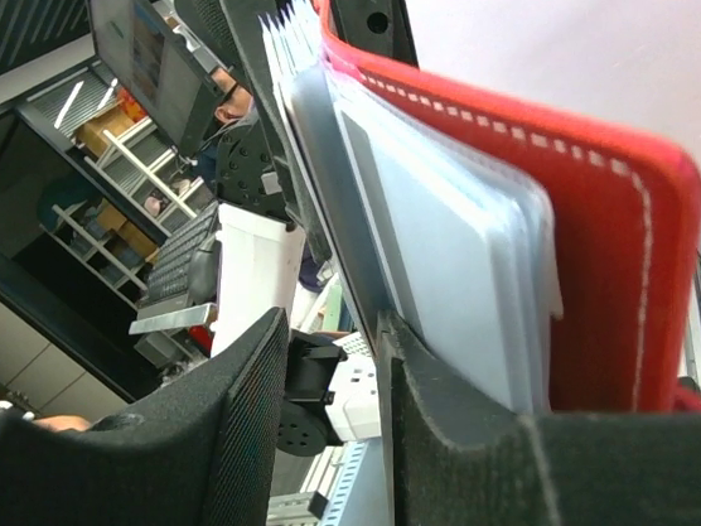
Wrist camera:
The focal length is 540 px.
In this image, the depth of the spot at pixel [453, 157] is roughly 9 centimeters.
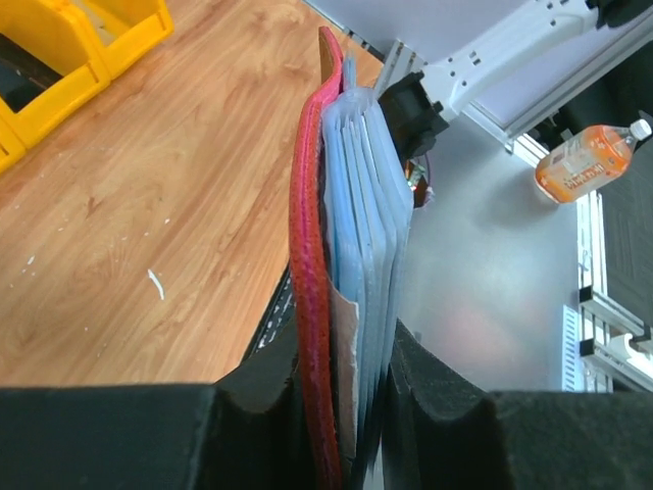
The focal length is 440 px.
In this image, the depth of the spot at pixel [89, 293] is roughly 42 centimeters.
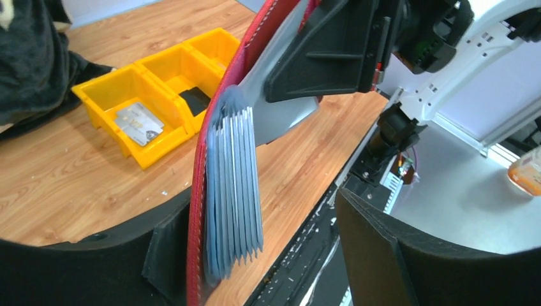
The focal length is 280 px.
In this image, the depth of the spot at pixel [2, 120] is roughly 40 centimeters.
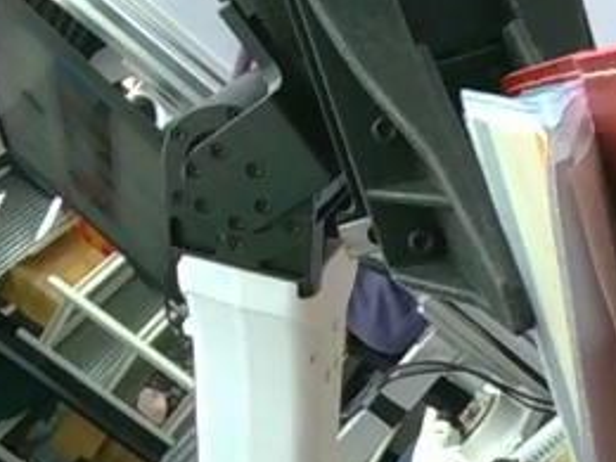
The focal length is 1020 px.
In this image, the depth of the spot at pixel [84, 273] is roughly 453 centimeters.
